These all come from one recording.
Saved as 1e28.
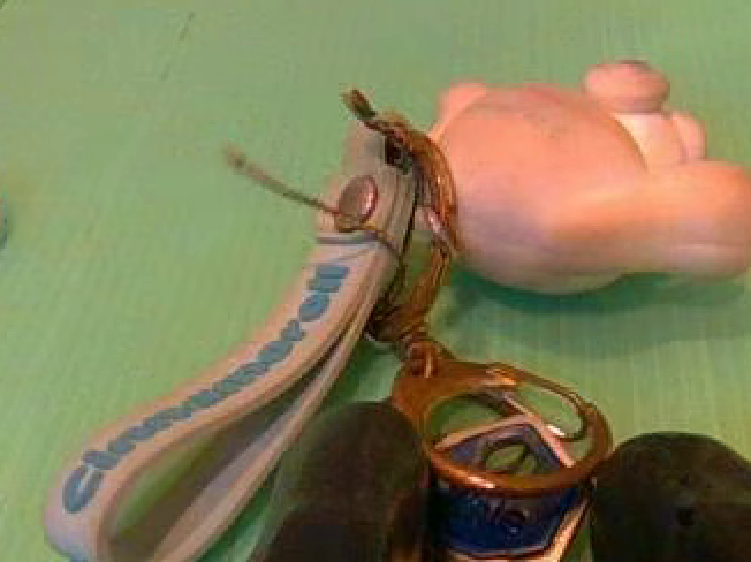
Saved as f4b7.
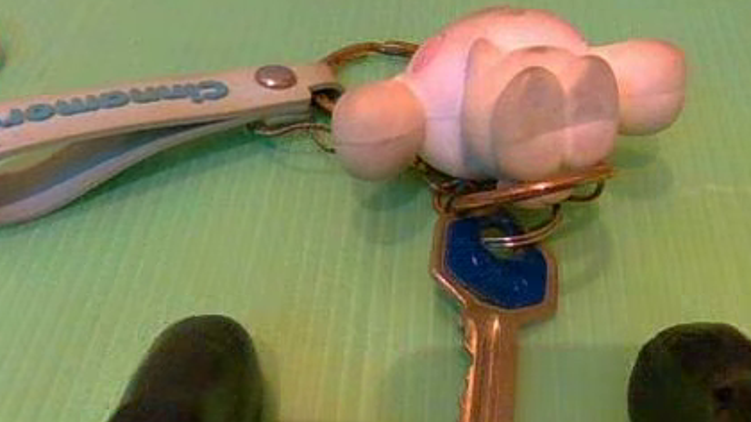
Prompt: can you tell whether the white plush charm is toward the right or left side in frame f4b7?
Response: right

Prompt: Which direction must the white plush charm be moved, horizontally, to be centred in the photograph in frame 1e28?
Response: left

